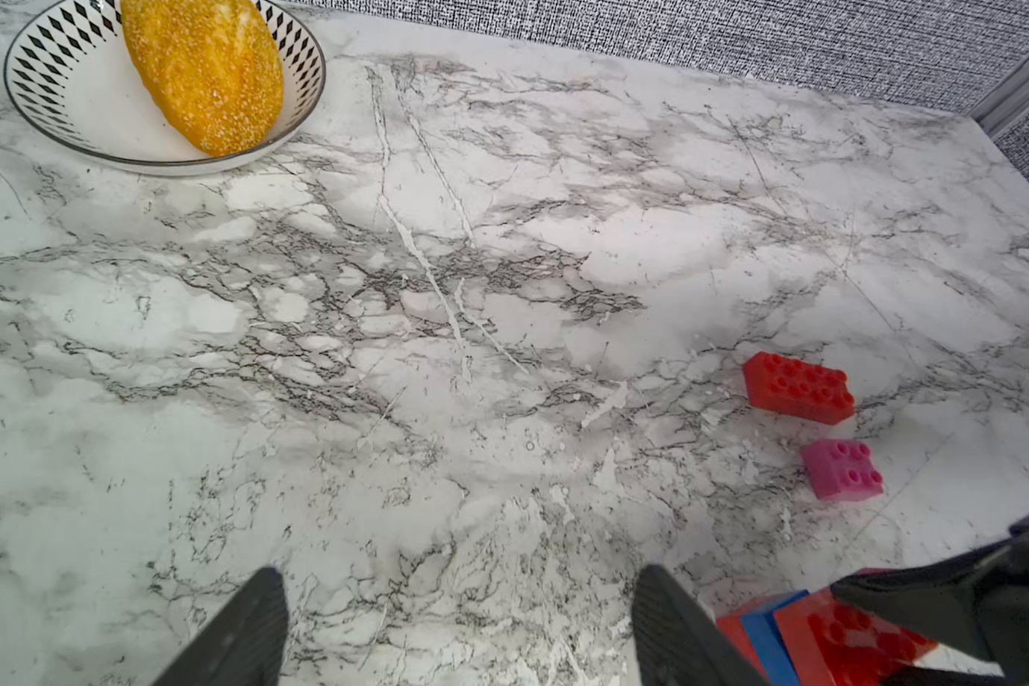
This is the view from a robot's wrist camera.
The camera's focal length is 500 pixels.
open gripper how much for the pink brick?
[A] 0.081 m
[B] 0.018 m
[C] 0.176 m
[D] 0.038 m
D
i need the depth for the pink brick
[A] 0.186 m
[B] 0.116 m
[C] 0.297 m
C
